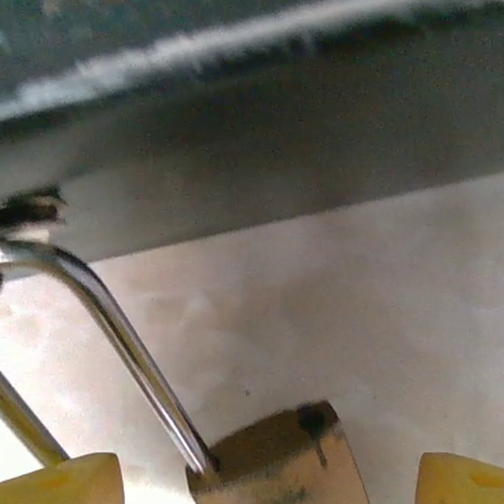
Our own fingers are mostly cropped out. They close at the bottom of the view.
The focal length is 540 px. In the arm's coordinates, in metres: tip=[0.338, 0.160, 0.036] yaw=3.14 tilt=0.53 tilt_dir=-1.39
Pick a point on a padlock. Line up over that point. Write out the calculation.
Padlock: pixel (279, 484)
Where the gripper would land: (273, 469)
Gap right in the picture ≈ 0.001 m
Gap up in the picture ≈ -0.003 m
Picture right, in the arm's axes = (cos(yaw), sin(yaw)) = (cos(3.14), sin(3.14)) = (-1.000, 0.002)
Picture up, in the arm's axes = (-sin(yaw), cos(yaw)) = (-0.002, -1.000)
Move = gap right * picture right + gap up * picture up = 0.001 * (-1.000, 0.002) + (-0.003) * (-0.002, -1.000) = (-0.001, 0.003) m
Goal = tip + move = (0.338, 0.160) + (-0.001, 0.003) = (0.337, 0.163) m
Distance to move = sqrt((-0.001)^2 + 0.003^2) = 0.003 m
Already lined up (within 0.02 m)? 0.003 < 0.02, so yes
